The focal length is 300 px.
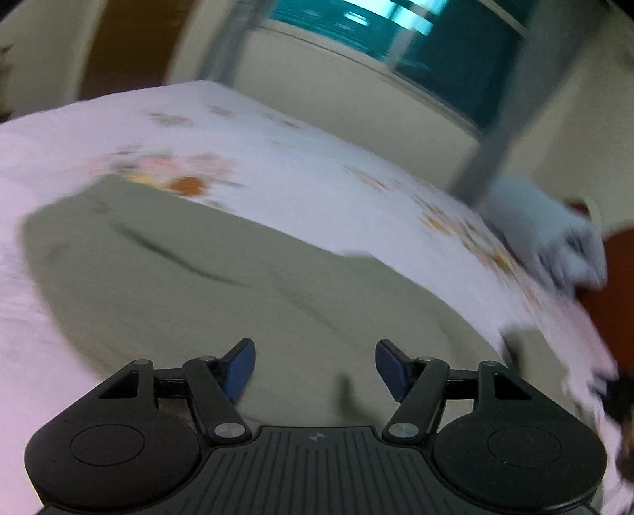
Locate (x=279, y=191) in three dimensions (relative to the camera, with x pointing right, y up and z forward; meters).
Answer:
(-0.059, 0.129, 0.447)

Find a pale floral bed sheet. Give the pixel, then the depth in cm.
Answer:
(300, 174), 55.2 cm

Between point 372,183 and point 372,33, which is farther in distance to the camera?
point 372,33

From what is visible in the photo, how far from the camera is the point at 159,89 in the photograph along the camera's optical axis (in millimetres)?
664

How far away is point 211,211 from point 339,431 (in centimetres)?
27.4

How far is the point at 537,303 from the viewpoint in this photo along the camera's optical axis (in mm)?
689

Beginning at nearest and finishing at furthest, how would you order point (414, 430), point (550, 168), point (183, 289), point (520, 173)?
point (414, 430)
point (183, 289)
point (550, 168)
point (520, 173)

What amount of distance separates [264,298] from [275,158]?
1.381 ft

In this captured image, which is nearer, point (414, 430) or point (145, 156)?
point (414, 430)

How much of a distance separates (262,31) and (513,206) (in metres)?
1.62

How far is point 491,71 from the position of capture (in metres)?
1.33

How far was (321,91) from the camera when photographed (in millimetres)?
1460

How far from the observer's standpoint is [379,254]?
0.42 meters

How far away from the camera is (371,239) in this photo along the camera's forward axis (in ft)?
1.48

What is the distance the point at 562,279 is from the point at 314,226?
43.90 inches

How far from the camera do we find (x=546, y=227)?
0.82 metres

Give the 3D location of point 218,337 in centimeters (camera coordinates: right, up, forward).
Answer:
(-6.7, -4.3, 19.0)

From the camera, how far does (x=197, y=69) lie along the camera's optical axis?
1.35m
